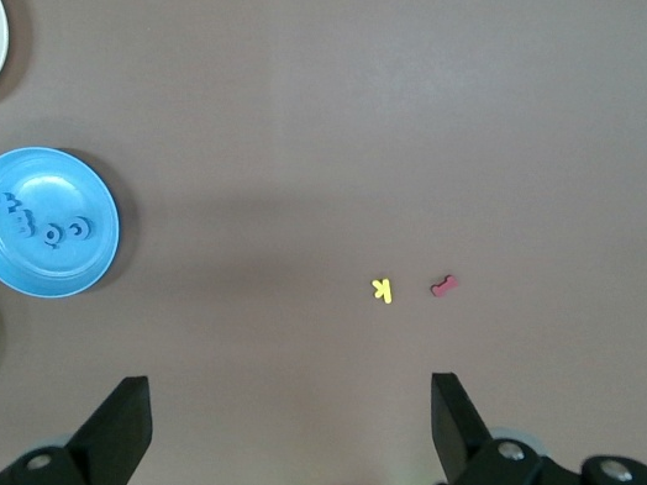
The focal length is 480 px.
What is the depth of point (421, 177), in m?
0.615
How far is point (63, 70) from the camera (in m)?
0.602
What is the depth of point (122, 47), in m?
0.596
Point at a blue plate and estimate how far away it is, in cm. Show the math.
Position in the image: (41, 212)
Edge pixels: (43, 148), (43, 296)
Apparent span = 296 − 148 = 148 px
Real span ≈ 19.7 cm
Distance = focal length × real span ÷ apparent span = 480 × 19.7 ÷ 148 = 63.9 cm
